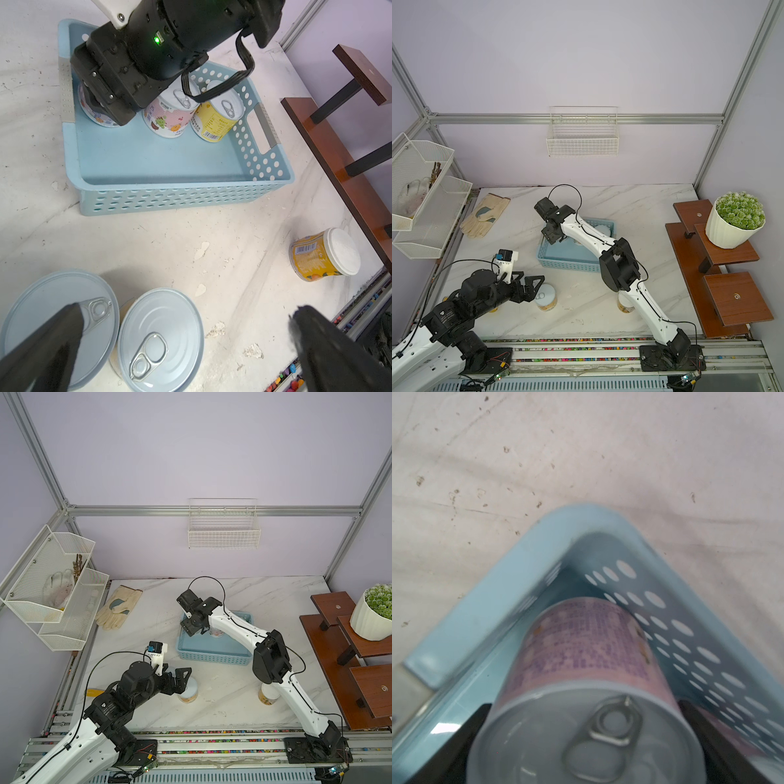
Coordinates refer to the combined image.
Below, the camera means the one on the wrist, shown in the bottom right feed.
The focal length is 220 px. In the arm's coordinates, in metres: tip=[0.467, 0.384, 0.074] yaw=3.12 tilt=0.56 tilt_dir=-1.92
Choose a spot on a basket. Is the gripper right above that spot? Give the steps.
Basket: pixel (489, 605)
Going straight down, the gripper lands at: (568, 675)
Offset right in the picture ≈ -0.032 m
Offset up in the picture ≈ 0.044 m
Picture right, in the arm's axes = (cos(yaw), sin(yaw)) = (cos(3.12), sin(3.12)) = (-1.000, 0.022)
Picture up, in the arm's axes = (-sin(yaw), cos(yaw)) = (-0.022, -1.000)
Move = offset right * picture right + offset up * picture up = -0.032 * (-1.000, 0.022) + 0.044 * (-0.022, -1.000) = (0.031, -0.045) m
Goal = tip + move = (0.467, 0.384) + (0.031, -0.045) = (0.498, 0.339) m
Length of the move = sqrt(0.031^2 + (-0.045)^2) = 0.055 m
Lined up (within 0.02 m)? 0.055 >= 0.02, so no
